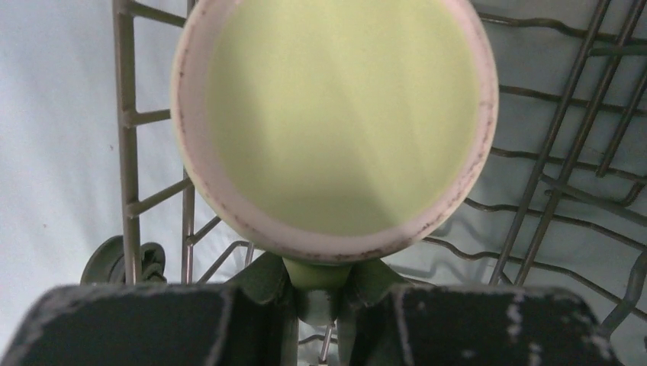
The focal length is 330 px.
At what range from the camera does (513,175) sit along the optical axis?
0.170 m

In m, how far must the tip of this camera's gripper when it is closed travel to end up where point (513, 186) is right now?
0.105

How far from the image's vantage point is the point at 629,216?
0.536ft

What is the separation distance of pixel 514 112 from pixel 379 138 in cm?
12.9

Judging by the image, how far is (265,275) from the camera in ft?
0.268

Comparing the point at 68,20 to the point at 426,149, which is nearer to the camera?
the point at 426,149

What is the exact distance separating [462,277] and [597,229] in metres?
0.073

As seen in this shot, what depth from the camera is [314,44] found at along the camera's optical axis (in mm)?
59

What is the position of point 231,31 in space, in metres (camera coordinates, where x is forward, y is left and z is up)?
(0.058, 0.017, 0.027)

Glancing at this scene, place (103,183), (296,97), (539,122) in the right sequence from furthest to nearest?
(103,183) → (539,122) → (296,97)

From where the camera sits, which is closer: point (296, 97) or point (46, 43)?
point (296, 97)

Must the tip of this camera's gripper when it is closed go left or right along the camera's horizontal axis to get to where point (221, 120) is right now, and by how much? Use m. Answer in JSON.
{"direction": "left", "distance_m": 0.017}

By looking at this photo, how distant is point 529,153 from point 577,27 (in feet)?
0.193

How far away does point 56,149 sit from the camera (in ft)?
0.669

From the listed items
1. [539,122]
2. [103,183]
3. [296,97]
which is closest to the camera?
[296,97]

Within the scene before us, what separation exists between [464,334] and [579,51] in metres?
0.171

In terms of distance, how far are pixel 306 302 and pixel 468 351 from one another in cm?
7.0

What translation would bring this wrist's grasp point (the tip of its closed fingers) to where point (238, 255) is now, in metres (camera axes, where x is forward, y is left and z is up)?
(0.058, 0.053, -0.028)

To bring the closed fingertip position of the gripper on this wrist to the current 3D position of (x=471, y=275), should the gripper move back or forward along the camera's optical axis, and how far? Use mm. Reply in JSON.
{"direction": "forward", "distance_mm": 41}

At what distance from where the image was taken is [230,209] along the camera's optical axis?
66mm

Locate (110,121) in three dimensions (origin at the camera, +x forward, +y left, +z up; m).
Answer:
(0.193, 0.128, 0.037)

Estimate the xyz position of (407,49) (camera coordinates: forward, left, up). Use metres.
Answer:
(0.063, -0.016, 0.026)

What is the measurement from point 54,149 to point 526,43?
0.894 ft

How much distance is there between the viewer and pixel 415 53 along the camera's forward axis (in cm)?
6.3

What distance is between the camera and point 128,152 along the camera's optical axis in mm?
97

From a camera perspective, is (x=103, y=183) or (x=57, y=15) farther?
(x=103, y=183)

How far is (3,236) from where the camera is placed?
23.2 cm
